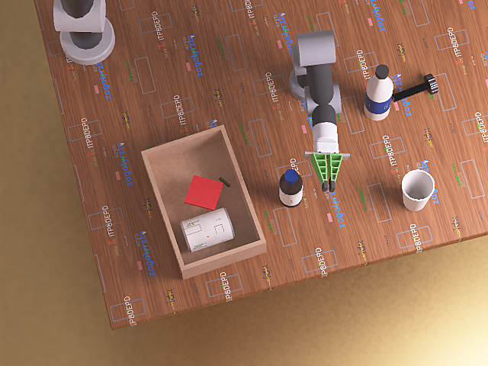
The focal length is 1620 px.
What's the depth of the cup located at column 417, row 189 in this frame? Roughly is fine. Reply in plain English.
Along the camera's viewing axis, the cup located at column 417, row 189 is 3.7 m out.
What's the depth of the tile located at column 203, row 193 in this frame? Roughly is fine. Reply in plain English.
Along the camera's viewing axis, the tile located at column 203, row 193 is 3.7 m out.
What's the depth of the bolt located at column 418, row 88 in this frame? Roughly is fine. Reply in plain English.
Along the camera's viewing axis, the bolt located at column 418, row 88 is 3.8 m out.
What's the depth of pixel column 217, row 187 in this frame? Roughly is fine. Reply in plain English.
Along the camera's viewing axis, pixel column 217, row 187 is 3.7 m out.
